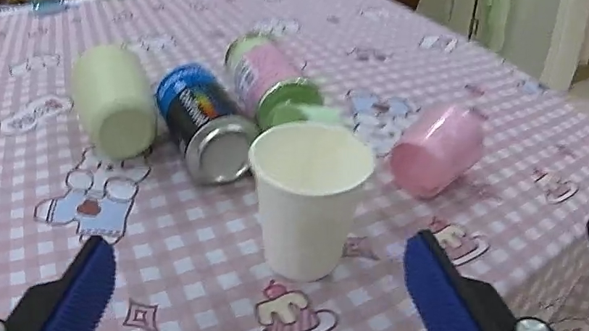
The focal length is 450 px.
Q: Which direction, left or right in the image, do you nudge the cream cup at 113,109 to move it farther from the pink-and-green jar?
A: Left.
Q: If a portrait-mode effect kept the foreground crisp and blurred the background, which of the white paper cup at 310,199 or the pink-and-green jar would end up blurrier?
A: The pink-and-green jar.
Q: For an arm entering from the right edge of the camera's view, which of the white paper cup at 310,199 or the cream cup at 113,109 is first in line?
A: The white paper cup.
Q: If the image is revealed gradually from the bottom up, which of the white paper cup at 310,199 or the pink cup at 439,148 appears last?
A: The pink cup.
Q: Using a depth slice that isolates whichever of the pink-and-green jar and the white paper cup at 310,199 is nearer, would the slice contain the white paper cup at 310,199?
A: Yes.
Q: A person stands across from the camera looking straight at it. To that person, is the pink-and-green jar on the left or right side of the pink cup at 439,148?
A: Right.
